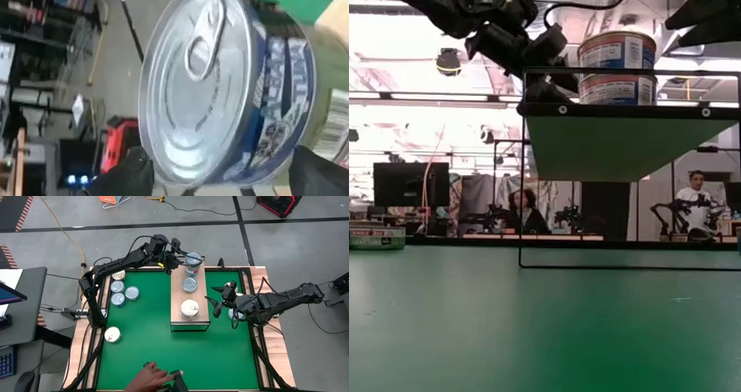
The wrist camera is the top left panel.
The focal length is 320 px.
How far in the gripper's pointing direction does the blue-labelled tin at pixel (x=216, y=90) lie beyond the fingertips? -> around 0.017 meters
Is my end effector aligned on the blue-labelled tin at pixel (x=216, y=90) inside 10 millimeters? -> no
